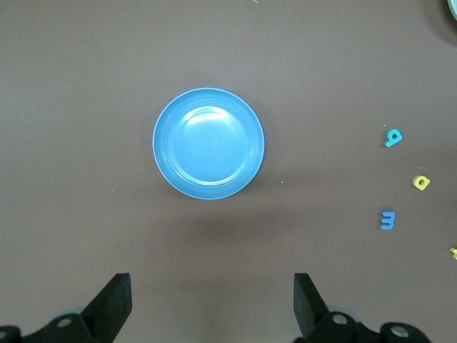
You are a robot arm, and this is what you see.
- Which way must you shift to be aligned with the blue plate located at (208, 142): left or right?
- left
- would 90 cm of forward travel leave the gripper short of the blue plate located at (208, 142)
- no
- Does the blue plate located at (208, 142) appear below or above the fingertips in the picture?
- above
